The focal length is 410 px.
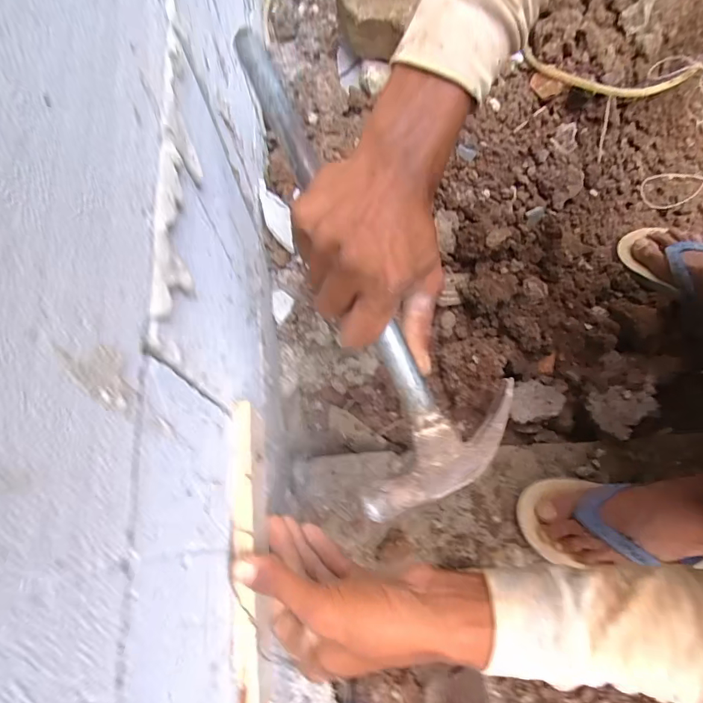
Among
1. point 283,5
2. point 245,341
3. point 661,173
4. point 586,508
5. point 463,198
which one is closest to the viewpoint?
point 245,341

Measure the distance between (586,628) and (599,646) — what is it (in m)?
0.01

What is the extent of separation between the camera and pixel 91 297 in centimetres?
15.8

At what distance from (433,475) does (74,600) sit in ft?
0.60

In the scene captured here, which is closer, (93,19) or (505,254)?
(93,19)

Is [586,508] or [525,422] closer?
[586,508]

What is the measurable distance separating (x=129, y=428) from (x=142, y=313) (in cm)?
5.5

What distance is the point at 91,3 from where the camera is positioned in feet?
0.63

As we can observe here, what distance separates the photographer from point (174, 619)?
0.597ft

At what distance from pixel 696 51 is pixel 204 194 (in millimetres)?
780

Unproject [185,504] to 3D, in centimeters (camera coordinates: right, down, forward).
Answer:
(-8.4, 7.9, 21.0)

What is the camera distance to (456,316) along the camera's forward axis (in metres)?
0.56

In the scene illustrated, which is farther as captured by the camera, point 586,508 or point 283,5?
point 283,5

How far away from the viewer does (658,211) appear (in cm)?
64.3

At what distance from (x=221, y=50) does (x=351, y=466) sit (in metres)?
0.44

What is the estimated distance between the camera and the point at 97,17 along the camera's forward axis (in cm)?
19.6

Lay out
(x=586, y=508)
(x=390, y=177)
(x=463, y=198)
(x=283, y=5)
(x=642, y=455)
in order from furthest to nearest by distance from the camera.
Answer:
(x=283, y=5)
(x=463, y=198)
(x=642, y=455)
(x=586, y=508)
(x=390, y=177)

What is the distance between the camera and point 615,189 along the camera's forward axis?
2.112ft

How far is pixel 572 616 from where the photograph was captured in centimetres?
22.8

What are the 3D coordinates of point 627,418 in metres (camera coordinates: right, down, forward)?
(0.344, 0.084, 0.485)

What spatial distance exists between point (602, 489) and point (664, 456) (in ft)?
0.38

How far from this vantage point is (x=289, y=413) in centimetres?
53.1

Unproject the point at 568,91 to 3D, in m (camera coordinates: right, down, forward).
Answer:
(0.315, -0.370, 0.613)
